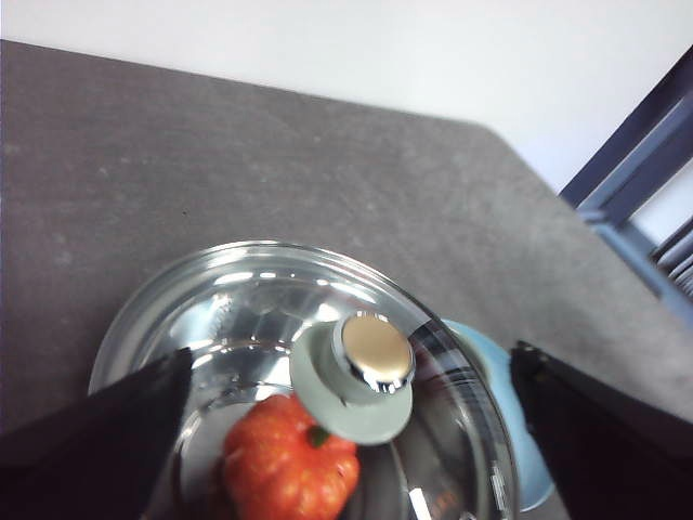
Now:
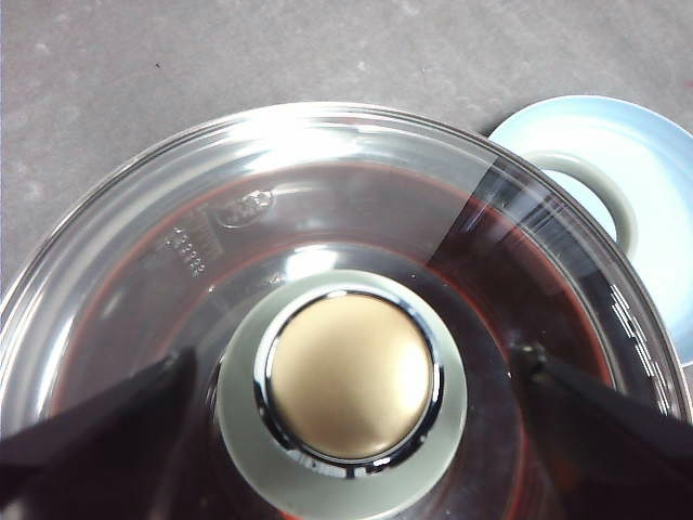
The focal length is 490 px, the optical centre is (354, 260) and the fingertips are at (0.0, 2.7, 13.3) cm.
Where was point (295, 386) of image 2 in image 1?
[354, 344]
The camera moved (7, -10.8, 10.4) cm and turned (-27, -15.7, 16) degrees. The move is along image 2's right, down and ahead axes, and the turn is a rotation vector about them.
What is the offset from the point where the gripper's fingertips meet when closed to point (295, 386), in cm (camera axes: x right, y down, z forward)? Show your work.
In image 1: (354, 344)
Lens distortion: small
Without the rotation = (354, 344) rotated by (27, 15.7, -16) degrees = (486, 84)
Shift in y = 84 - 386 = -302 px
Pixels from centre = 84 - 260 = -176 px
Depth = (focal length * move down - pixels from centre * move ahead) / shift = (490 * (-10.8) - (-176) * 10.4) / (-302) = (-5292 - (-1830.4)) / (-302) = -3461.6 / (-302) = 11.5 cm
Right of the camera = (x - centre x) * depth / focal length = (295 - 354) * 11.5 / 490 = -1.4 cm
Down from the camera = (y - centre y) * depth / focal length = (386 - 260) * 11.5 / 490 = 3.0 cm
Offset = (right, down, depth) - fingertips = (-1.4, 3.0, 11.5) - (0.0, 2.7, 13.3) = (-1.4, 0.3, -1.8) cm
Between the fingers? yes
